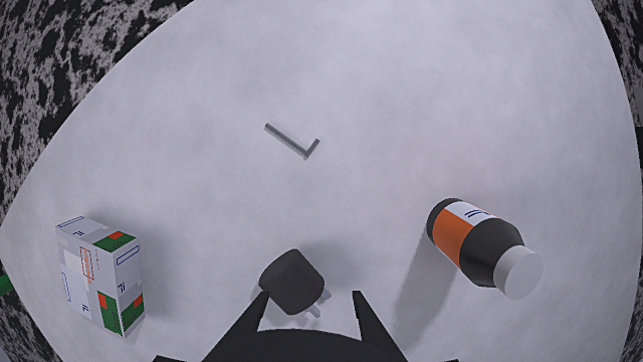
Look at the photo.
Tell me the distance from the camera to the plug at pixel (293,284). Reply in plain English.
The camera is separated from the plug at pixel (293,284) by 7.6 inches.
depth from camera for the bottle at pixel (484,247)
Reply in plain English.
The camera is separated from the bottle at pixel (484,247) by 5.7 inches.
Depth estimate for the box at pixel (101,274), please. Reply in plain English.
The box at pixel (101,274) appears at a camera distance of 7.5 inches.
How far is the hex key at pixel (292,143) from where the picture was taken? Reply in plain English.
Looking through the camera, the hex key at pixel (292,143) is about 8.4 inches away.
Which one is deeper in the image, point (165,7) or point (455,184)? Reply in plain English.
Comparing point (165,7) and point (455,184), the more distant object is point (165,7).
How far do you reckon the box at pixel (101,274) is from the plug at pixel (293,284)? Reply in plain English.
distance from the box at pixel (101,274) to the plug at pixel (293,284) is roughly 7.2 inches
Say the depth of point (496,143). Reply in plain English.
The distance from the camera to point (496,143) is 8.5 inches.
